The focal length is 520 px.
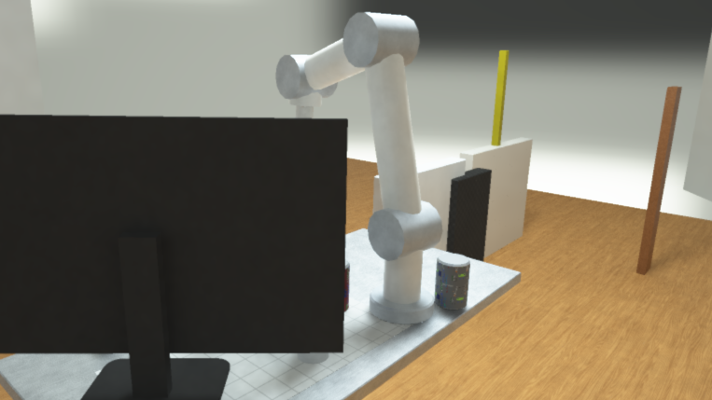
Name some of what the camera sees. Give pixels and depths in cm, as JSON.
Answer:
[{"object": "monitor", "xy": [141, 246], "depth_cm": 76.2}, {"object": "can", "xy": [452, 282], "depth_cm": 115.4}]

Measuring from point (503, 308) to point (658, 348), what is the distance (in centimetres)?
69.1

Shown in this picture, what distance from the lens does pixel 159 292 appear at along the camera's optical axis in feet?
2.566

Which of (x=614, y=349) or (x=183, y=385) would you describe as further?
(x=614, y=349)

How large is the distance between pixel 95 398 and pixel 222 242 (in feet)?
1.071

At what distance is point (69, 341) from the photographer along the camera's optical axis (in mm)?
823

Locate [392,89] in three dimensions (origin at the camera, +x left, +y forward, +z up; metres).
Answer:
(-0.073, 1.055, 0.222)

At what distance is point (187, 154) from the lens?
2.482 ft

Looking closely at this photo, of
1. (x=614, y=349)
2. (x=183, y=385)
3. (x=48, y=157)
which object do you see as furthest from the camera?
(x=614, y=349)

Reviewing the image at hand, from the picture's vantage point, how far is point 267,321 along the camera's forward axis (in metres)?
0.834

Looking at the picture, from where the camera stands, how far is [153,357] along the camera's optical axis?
81.0 cm

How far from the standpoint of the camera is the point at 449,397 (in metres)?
1.994

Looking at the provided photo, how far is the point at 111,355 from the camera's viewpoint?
958 millimetres

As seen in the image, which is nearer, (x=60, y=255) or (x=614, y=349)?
(x=60, y=255)

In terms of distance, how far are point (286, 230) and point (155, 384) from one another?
0.326m

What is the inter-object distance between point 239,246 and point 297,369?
10.94 inches

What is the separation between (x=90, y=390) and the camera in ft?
2.760

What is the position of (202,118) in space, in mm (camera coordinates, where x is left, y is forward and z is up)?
(222, 744, 117)
